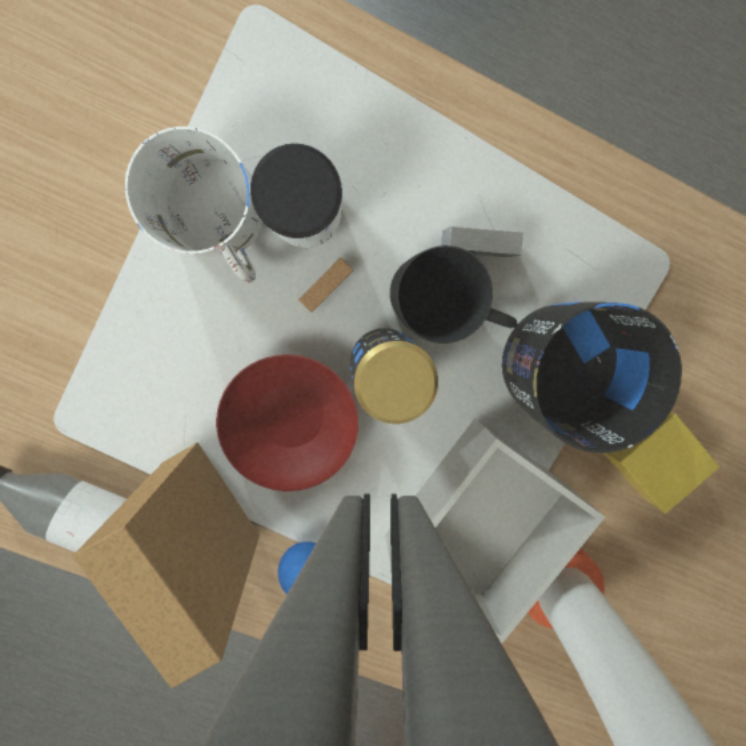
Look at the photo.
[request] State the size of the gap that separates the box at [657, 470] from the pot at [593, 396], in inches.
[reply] 1.7 inches.
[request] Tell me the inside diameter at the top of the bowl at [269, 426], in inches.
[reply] 5.1 inches.
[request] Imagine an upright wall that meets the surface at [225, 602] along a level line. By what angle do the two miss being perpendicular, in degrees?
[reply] 90 degrees.
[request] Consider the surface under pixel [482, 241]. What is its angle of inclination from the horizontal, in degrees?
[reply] 0 degrees.
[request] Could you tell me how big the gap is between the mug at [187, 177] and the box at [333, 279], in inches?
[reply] 1.8 inches.
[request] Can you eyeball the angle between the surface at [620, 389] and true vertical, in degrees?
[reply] 4 degrees.
